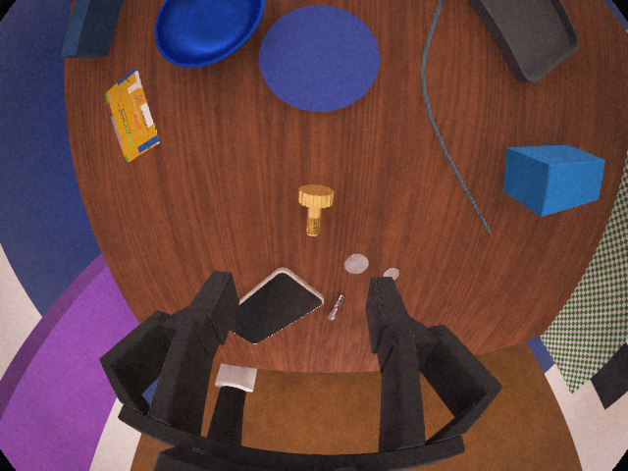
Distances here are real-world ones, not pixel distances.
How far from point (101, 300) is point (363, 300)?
3.946ft

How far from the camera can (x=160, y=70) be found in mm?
144

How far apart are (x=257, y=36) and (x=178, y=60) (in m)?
0.065

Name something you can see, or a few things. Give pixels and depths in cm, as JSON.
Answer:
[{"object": "phone", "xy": [274, 305], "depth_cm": 26.6}, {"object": "bowl", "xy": [205, 29], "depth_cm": 12.7}, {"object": "coin", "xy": [356, 263], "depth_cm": 24.0}, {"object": "bolt", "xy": [315, 199], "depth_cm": 17.9}, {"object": "coaster", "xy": [319, 58], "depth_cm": 14.5}]

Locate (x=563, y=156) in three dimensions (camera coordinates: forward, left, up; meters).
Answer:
(0.127, -0.243, 0.077)

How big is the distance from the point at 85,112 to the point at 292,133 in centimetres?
25.1

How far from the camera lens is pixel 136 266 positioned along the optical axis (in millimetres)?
256

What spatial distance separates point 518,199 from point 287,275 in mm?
253

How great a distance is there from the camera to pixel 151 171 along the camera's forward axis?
7.60 inches

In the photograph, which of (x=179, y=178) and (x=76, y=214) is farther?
(x=76, y=214)

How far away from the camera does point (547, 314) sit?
1.038ft

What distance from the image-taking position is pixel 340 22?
0.128 metres

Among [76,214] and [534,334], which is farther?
[76,214]

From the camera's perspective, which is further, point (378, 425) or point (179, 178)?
point (378, 425)

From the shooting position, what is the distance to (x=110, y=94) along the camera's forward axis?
147mm

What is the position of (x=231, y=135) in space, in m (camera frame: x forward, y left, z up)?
(0.180, 0.070, 0.084)

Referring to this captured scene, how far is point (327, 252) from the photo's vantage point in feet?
0.777

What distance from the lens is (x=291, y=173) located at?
0.197 m
